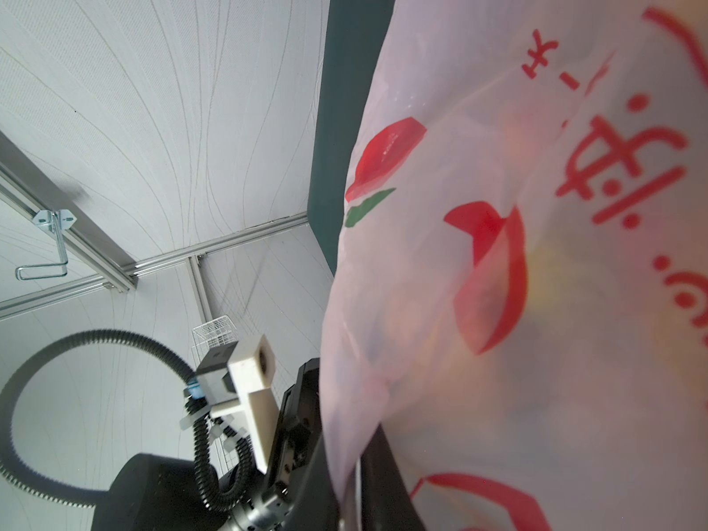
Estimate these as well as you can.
> What distance is point 346,205 from the camera at?
5.9 inches
> Given point 203,292 and point 159,57, return the one farther from the camera.
Point 203,292
> What depth would a depth sensor at the camera report for point 396,490?
2.6 inches
